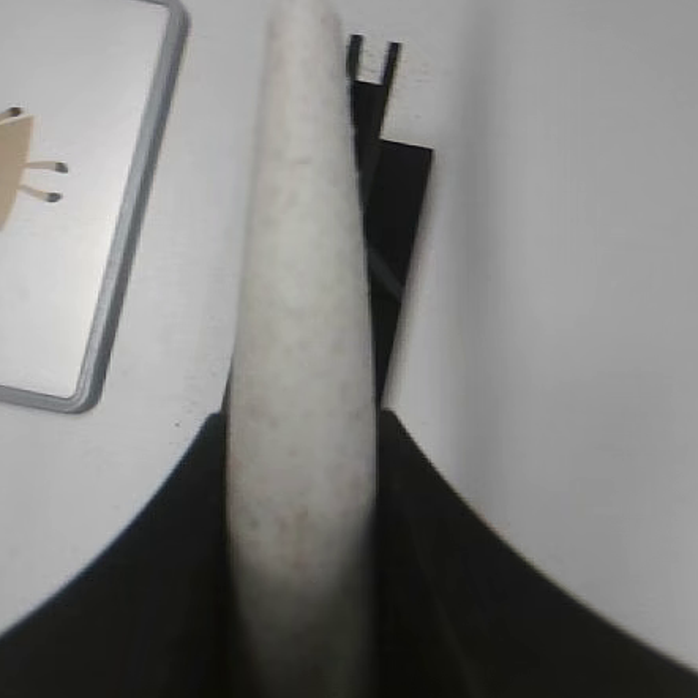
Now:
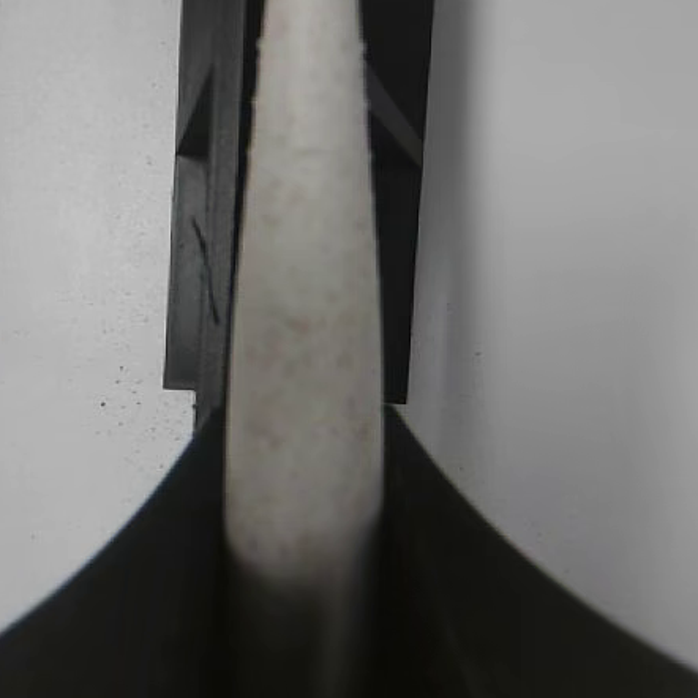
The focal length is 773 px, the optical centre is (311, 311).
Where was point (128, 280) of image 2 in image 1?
[207, 348]
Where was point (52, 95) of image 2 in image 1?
[182, 230]
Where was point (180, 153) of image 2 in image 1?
hidden
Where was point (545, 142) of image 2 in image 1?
[476, 302]
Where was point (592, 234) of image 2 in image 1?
[499, 362]
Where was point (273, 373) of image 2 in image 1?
moved
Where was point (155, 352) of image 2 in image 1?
[216, 396]
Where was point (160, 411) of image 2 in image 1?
hidden
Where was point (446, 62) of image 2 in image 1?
[421, 246]
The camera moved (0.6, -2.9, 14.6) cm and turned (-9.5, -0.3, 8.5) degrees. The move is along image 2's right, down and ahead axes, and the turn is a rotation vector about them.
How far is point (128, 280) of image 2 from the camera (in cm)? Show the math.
Same point in image 1: (207, 348)
Lens distortion: small
Corrected for the turn = (207, 348) rotated by (9.5, 0.3, -8.5) degrees = (208, 235)
Parallax in x = 208 - 128 = 80 px
Pixels from centre = 208 - 311 = -103 px
Depth = (focal length · move right - pixels from centre · move ahead) / parallax = (773 · 0.6 - (-103) · 14.6) / 80 = (463.8 - (-1503.8)) / 80 = 1967.6 / 80 = 24.6 cm
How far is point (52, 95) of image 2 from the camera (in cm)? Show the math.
Same point in image 1: (182, 230)
Lens distortion: small
Corrected for the turn = (182, 230) rotated by (9.5, 0.3, -8.5) degrees = (162, 118)
Parallax in x = 162 - 52 = 110 px
Pixels from centre = 162 - 311 = -149 px
Depth = (focal length · move right - pixels from centre · move ahead) / parallax = (773 · 0.6 - (-149) · 14.6) / 110 = (463.8 - (-2175.4)) / 110 = 2639.2 / 110 = 24.0 cm
